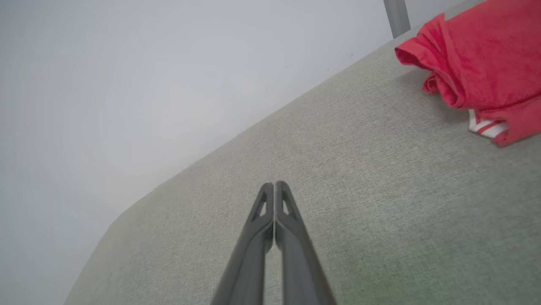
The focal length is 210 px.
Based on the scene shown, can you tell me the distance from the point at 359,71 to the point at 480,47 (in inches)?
6.81

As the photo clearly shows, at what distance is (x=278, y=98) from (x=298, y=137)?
1.005 ft

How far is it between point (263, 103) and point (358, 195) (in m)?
0.44

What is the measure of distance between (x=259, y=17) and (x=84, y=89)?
45.2 cm

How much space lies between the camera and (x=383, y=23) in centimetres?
51.1

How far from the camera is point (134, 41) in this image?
1.501 feet

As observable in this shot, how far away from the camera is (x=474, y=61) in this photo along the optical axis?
0.553 feet

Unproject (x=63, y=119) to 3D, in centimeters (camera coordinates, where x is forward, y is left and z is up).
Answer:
(50.9, 52.3, 8.1)

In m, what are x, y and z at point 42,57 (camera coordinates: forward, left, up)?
(0.441, 0.513, 0.212)

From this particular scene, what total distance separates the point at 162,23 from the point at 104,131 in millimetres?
309

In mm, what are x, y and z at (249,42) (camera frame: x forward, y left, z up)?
(503, 47, 266)

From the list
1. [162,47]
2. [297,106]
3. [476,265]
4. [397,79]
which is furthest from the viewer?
[162,47]

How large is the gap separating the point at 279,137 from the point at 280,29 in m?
0.32

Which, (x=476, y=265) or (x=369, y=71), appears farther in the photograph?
(x=369, y=71)

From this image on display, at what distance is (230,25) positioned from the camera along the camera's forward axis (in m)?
0.48

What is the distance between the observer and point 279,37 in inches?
19.98

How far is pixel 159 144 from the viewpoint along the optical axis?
575mm

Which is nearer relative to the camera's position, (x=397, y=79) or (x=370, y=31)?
(x=397, y=79)

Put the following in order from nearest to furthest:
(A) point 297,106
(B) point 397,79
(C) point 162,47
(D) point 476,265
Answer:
1. (D) point 476,265
2. (B) point 397,79
3. (A) point 297,106
4. (C) point 162,47

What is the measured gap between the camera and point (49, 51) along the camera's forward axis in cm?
43.6

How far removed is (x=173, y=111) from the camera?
1.813 feet

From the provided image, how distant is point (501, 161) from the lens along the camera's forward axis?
0.14 metres

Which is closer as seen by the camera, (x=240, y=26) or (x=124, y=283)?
(x=124, y=283)
